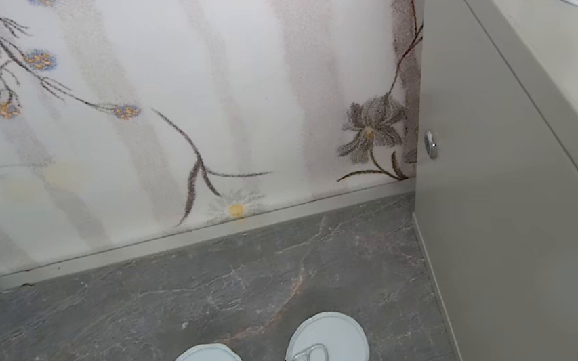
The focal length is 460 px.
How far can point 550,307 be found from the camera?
21.7cm

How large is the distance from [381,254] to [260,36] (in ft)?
0.886

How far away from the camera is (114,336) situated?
54.1 cm

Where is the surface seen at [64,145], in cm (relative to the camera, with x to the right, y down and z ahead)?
(-22.8, -3.7, 52.9)

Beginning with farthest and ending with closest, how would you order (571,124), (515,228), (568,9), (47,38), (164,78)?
(164,78) → (47,38) → (515,228) → (568,9) → (571,124)

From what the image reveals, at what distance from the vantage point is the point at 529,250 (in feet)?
0.755

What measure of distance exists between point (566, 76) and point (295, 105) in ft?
1.225

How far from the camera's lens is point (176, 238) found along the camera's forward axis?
0.615 metres

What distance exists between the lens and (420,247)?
1.729 feet

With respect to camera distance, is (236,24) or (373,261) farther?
(373,261)

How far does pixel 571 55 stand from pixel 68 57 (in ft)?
1.414

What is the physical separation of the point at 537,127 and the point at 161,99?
39.9 centimetres

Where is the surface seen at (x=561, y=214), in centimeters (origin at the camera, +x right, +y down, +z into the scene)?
(12.3, 1.5, 18.7)

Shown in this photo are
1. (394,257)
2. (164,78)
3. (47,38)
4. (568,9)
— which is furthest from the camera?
(394,257)

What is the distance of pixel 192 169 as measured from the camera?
0.575 metres

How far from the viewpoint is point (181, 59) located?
475 mm

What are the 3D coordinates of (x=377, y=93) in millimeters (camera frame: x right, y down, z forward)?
(110, -99, 532)

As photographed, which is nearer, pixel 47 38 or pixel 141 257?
pixel 47 38

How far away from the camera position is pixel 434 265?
18.94 inches

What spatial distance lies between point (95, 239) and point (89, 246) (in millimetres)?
15

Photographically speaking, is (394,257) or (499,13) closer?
(499,13)

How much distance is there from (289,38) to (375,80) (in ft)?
0.381

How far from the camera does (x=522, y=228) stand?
0.232m
